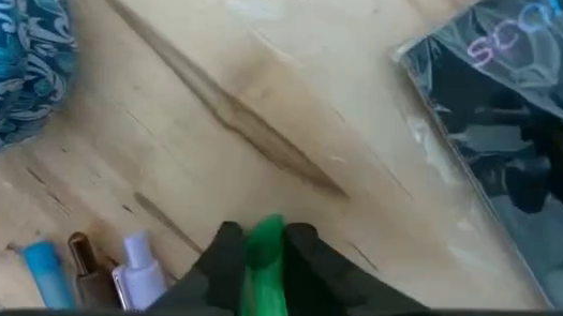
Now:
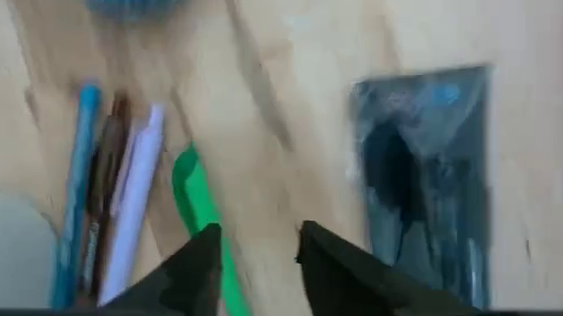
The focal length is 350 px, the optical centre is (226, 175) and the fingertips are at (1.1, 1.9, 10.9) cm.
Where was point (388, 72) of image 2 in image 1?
[447, 11]
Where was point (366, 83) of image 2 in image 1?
[420, 45]
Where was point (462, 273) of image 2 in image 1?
out of view
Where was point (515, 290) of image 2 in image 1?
out of view
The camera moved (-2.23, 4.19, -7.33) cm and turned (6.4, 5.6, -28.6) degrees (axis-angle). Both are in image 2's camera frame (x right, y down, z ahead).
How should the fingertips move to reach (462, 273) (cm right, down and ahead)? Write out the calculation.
In image 1: out of view, so can't triangulate
Estimated depth ≈ 16.3 cm
Right of the camera ≈ 11.2 cm
Down from the camera ≈ 4.7 cm
Offset = (right, down, depth) − fingertips = (11.2, 4.7, 16.3) − (1.1, 1.9, 10.9) = (10.1, 2.8, 5.4) cm
If I closed now, would that point be between the fingertips? no
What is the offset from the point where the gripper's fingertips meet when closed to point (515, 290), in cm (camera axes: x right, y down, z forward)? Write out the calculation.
In image 1: out of view, so can't triangulate
Estimated depth ≈ 17.1 cm
Right of the camera ≈ 14.3 cm
Down from the camera ≈ 5.7 cm
Offset = (right, down, depth) − fingertips = (14.3, 5.7, 17.1) − (1.1, 1.9, 10.9) = (13.2, 3.8, 6.2) cm
If I closed now, would that point be between the fingertips? no
